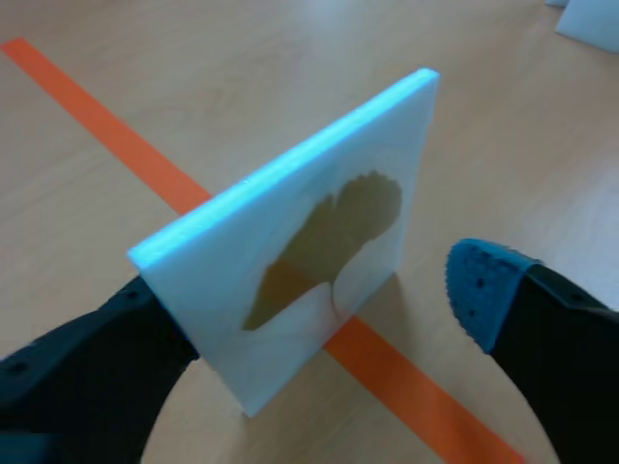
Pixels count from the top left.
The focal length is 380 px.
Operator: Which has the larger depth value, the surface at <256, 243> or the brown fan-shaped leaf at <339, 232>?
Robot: The brown fan-shaped leaf at <339, 232> is the more distant one.
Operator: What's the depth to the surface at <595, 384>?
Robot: Its depth is about 7.3cm.
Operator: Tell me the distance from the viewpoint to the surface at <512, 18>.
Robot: About 29.6cm.
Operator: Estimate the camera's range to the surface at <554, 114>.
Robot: Estimated at 23.0cm.
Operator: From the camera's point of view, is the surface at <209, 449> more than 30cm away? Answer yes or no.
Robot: no
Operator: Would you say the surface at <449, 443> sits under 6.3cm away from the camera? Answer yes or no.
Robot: no
